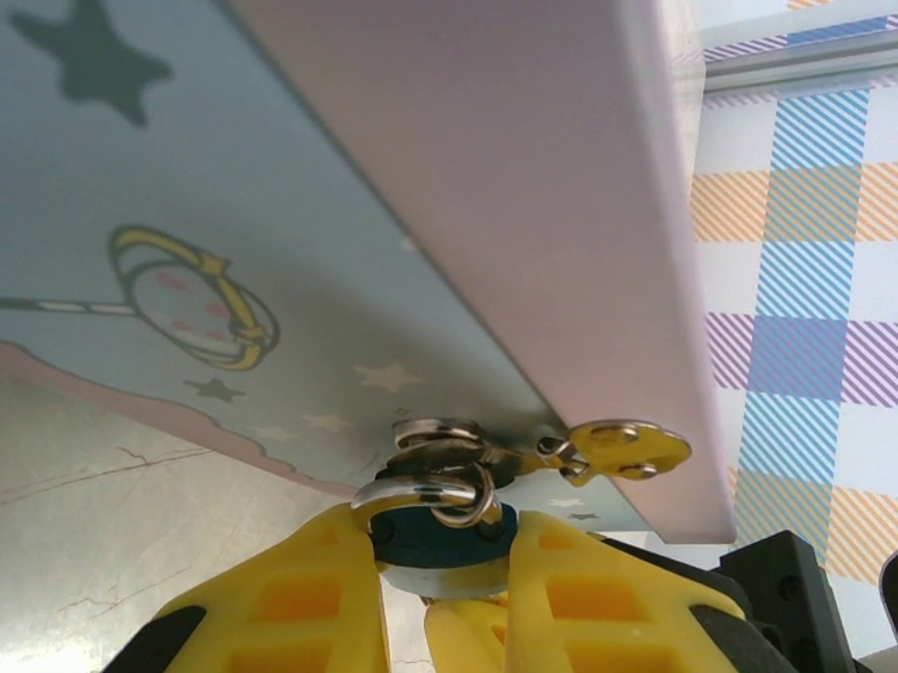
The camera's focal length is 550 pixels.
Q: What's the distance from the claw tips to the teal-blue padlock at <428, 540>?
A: 0.3 inches
